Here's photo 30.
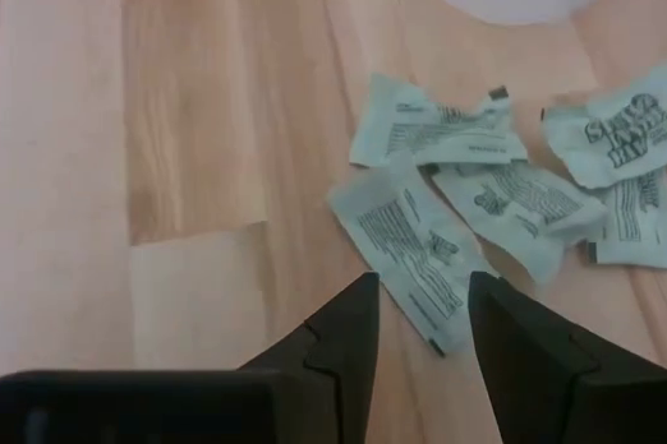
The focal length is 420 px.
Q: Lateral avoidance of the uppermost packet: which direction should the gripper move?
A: Left.
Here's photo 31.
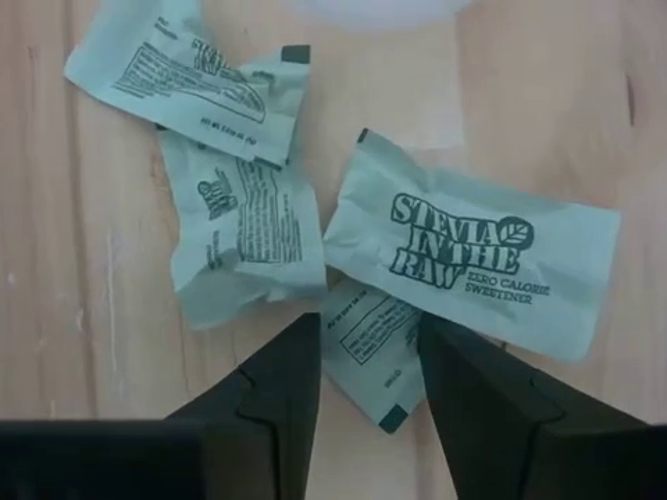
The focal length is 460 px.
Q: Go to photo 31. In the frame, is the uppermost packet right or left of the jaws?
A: Left.
